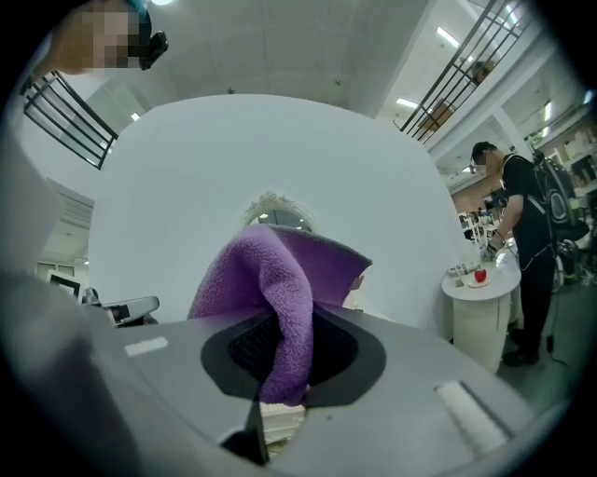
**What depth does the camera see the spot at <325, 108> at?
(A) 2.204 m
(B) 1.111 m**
(B) 1.111 m

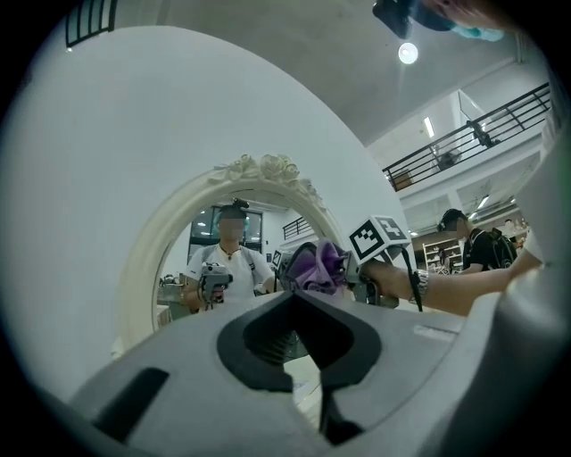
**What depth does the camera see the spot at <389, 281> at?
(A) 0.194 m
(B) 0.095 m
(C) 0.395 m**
(A) 0.194 m

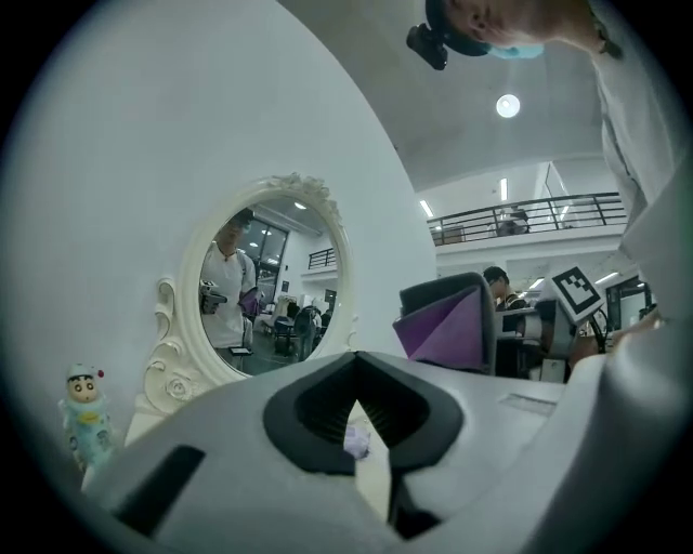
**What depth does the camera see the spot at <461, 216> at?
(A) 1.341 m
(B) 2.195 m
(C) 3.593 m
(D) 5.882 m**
(C) 3.593 m

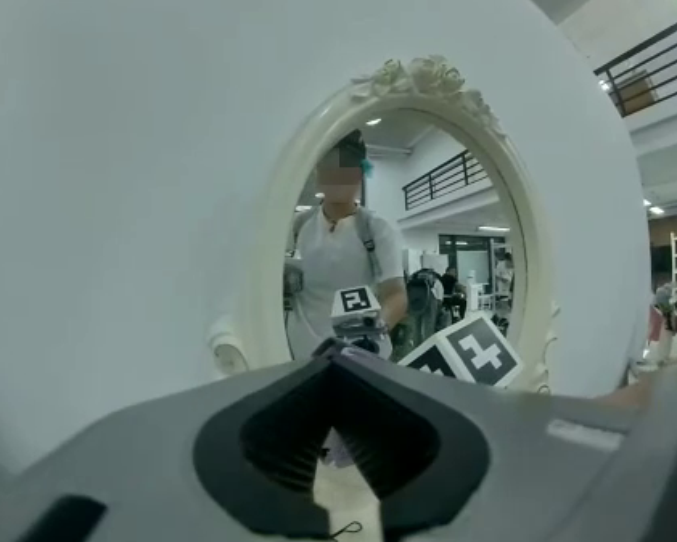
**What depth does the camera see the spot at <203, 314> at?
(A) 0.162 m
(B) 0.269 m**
(B) 0.269 m

